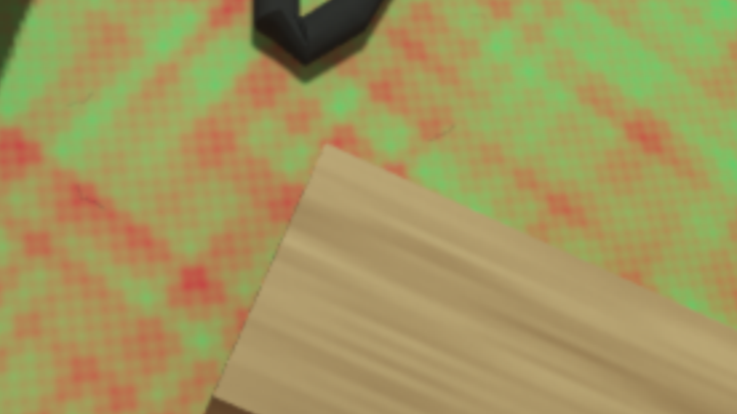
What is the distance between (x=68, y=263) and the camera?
6.16 inches

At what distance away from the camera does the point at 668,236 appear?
176mm

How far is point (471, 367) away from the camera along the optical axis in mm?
144

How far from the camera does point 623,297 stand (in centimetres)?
15.1

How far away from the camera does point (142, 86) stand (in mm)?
167

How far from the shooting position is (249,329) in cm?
14.0

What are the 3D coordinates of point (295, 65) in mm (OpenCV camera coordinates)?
(-9, -18, 173)

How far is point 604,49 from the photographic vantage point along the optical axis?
18.5 centimetres

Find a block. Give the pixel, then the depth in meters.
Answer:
(522, 404), 0.144 meters

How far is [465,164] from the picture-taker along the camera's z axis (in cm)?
17.3
